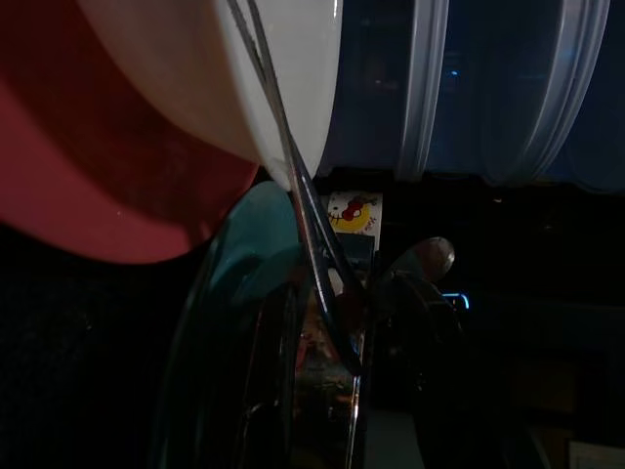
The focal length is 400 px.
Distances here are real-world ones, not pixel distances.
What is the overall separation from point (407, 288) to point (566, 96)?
30.0 centimetres

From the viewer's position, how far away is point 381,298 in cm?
11.3

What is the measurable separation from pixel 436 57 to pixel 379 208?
0.190m

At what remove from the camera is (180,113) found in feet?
0.304

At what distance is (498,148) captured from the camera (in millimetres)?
386

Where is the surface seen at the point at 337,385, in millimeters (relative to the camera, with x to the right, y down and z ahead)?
(6, 47, 113)

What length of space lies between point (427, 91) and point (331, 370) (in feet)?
0.962

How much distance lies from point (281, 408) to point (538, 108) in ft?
1.133

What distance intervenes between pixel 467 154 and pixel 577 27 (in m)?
0.148

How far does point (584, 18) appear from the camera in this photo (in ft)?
0.958

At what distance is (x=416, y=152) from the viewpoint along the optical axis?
15.03 inches

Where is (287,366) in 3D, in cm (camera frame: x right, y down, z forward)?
(-0.6, 2.8, 7.6)

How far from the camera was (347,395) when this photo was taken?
11.2cm

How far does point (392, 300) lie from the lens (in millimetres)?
103

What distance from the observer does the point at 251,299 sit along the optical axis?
143 millimetres

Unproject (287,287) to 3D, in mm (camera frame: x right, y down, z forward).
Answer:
(-7, 16, 98)

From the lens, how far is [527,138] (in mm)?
342
